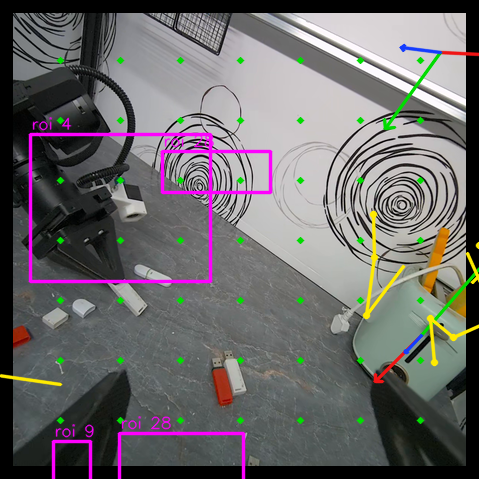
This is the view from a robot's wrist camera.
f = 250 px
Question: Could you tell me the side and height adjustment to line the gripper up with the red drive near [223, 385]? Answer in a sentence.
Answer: For the TCP to aim directly at the red drive near [223, 385], the required in-plane correction is 0.04 meters to the left and 0.20 meters down.

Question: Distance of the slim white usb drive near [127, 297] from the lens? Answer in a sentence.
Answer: Looking through the camera, the slim white usb drive near [127, 297] is about 0.34 meters away.

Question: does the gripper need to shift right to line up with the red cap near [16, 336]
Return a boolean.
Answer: False

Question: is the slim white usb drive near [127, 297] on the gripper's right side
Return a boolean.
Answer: False

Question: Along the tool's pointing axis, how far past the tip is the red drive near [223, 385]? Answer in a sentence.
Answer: To be level with the red drive near [223, 385], the gripper must still advance 0.14 meters.

